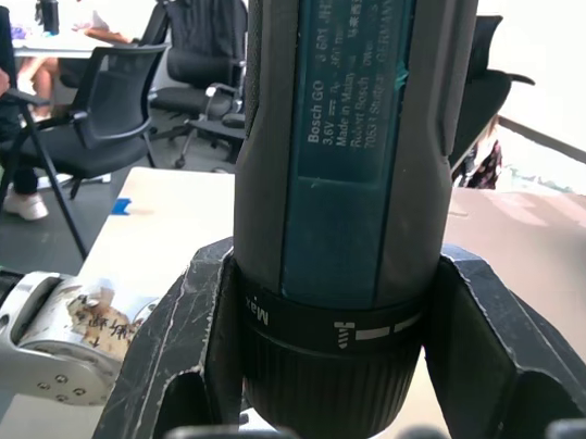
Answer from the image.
camera range to the electric screwdriver at pixel (352, 161)	0.061 meters
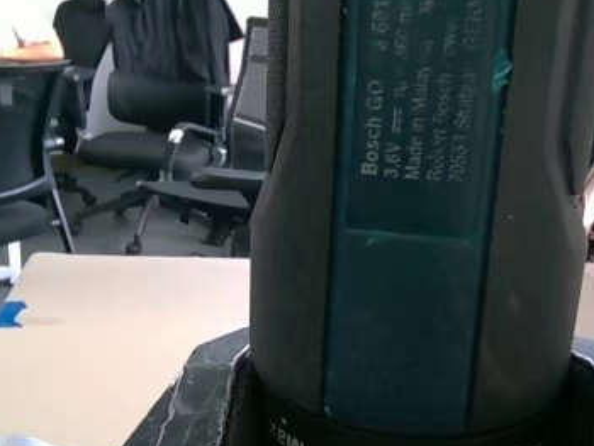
camera range to the electric screwdriver at pixel (428, 209)	0.061 meters
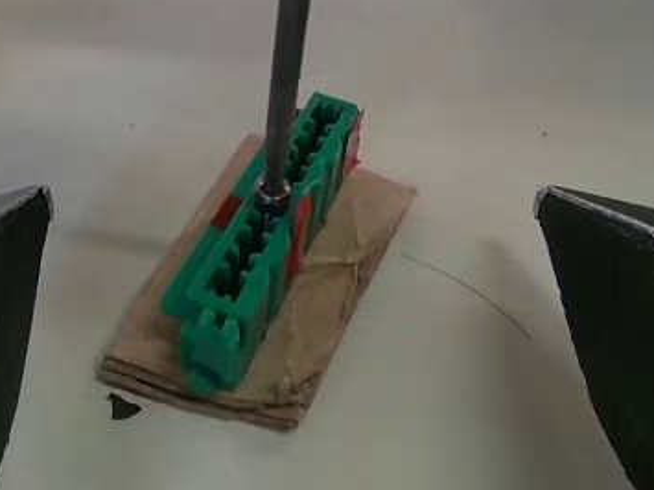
camera range to the small green screw block at pixel (266, 233)	0.096 meters
